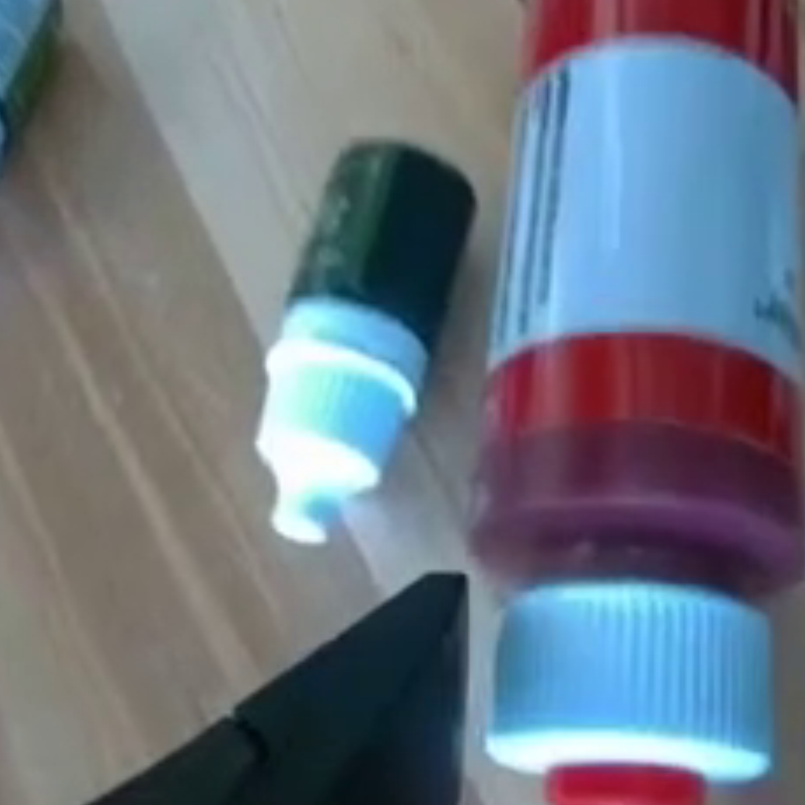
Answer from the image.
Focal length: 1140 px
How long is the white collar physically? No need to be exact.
About 1in.
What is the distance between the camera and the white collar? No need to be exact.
About 4in.
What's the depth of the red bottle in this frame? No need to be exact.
About 4in.
